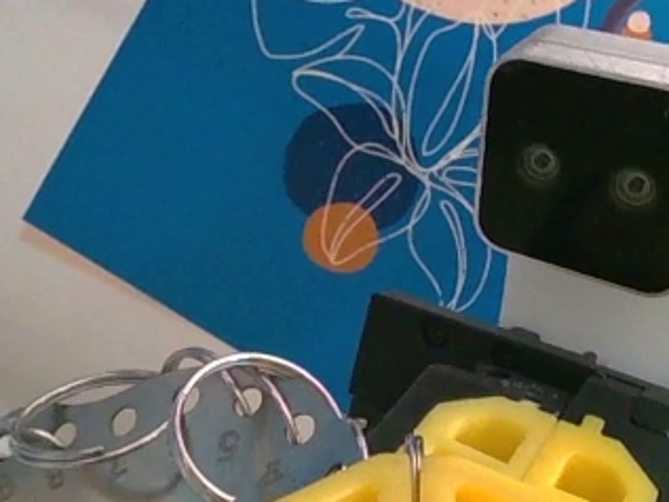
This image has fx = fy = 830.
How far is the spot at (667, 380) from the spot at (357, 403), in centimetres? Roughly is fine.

7 centimetres

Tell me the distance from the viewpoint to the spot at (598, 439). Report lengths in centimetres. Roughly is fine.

14 centimetres

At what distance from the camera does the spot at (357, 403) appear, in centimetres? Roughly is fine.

18 centimetres

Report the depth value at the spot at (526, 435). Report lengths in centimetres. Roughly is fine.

14 centimetres

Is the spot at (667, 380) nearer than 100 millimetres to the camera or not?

No

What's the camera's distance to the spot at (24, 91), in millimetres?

676 millimetres

